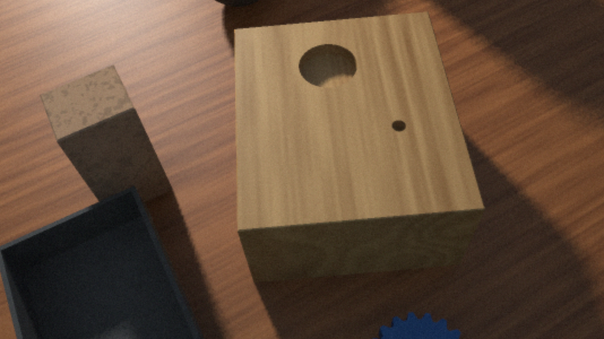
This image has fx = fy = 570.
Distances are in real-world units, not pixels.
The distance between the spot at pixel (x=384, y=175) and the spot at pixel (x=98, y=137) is 0.131 metres.
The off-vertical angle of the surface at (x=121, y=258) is 90°.
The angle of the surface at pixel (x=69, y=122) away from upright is 90°.
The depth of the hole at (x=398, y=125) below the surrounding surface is 0.005 metres.
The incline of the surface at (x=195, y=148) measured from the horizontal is 0°.
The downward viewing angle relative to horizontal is 58°.
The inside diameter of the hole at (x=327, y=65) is 0.029 metres.
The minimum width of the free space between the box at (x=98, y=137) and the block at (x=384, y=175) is 0.044 metres.
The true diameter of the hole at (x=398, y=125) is 0.007 metres.
